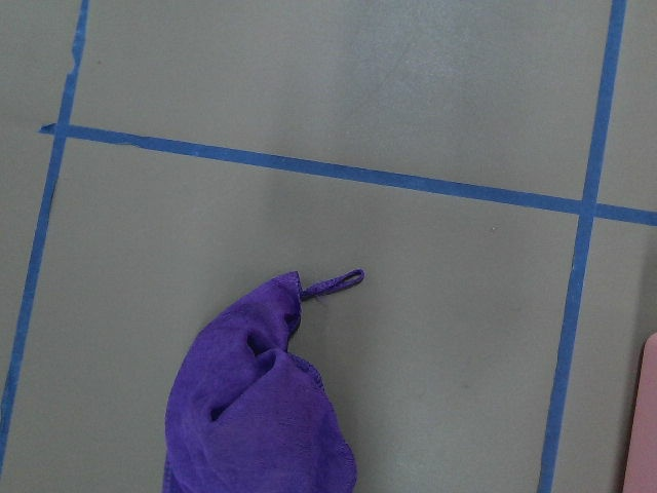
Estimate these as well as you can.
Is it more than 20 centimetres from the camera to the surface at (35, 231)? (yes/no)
Yes.
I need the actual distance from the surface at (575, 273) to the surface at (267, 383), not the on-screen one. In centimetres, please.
22.5 centimetres.
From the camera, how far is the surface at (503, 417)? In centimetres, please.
33.4 centimetres.
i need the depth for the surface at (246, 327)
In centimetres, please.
31.2 centimetres.
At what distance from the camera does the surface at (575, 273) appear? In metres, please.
0.334 metres.
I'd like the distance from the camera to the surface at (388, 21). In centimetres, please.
35.5 centimetres.
